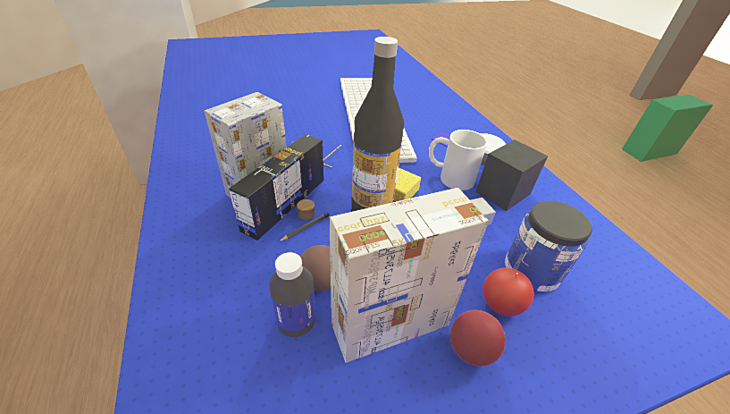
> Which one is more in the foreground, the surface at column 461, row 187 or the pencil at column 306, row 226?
the pencil at column 306, row 226
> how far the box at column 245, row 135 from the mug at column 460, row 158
38.9cm
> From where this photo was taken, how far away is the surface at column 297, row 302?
42.9cm
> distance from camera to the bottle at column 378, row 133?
52.1cm
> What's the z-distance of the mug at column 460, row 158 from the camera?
68.7cm
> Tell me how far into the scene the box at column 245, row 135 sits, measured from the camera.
57.2cm
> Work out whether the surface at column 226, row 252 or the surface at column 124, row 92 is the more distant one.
the surface at column 124, row 92
